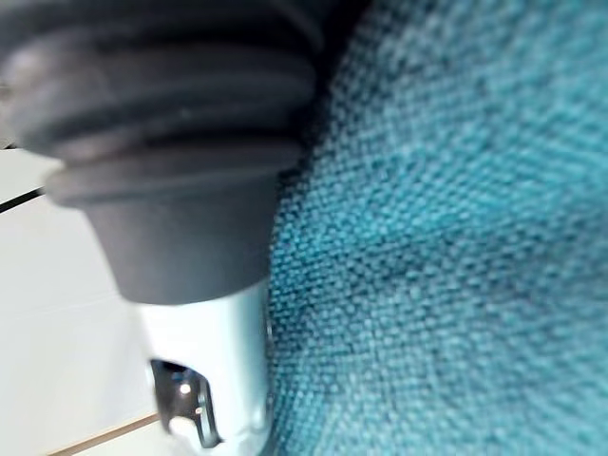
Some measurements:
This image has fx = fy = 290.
* **camera-to-point at (65,160) distance:** 2.9 inches
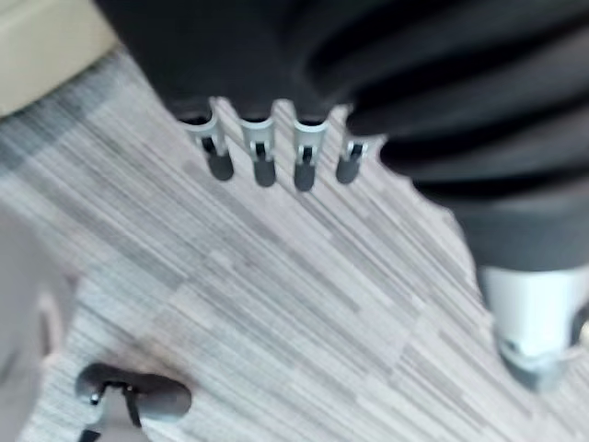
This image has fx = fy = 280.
* **camera-to-point at (45,114) distance:** 20.4 inches
